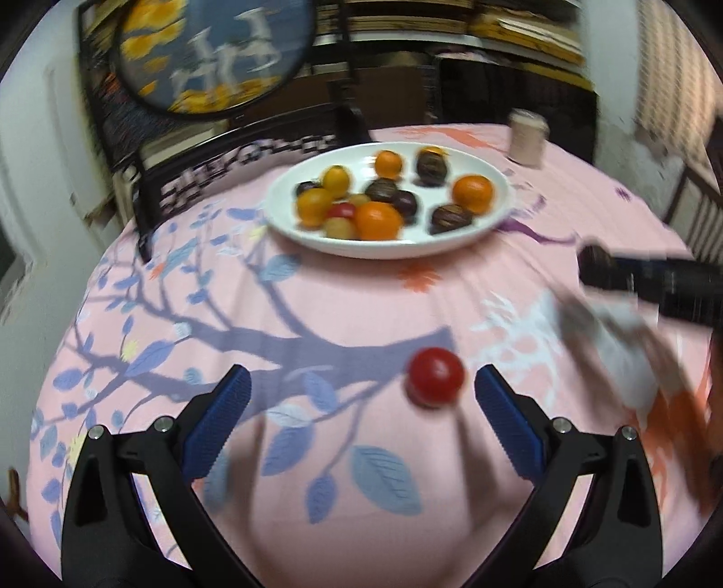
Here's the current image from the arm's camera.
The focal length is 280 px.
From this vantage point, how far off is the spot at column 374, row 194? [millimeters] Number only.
258

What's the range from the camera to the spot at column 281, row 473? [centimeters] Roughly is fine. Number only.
11

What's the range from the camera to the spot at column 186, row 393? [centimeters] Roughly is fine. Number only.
15

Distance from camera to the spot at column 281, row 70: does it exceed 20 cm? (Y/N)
Y.

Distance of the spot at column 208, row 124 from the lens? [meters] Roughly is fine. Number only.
0.85

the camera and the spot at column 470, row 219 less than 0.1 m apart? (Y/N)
N.

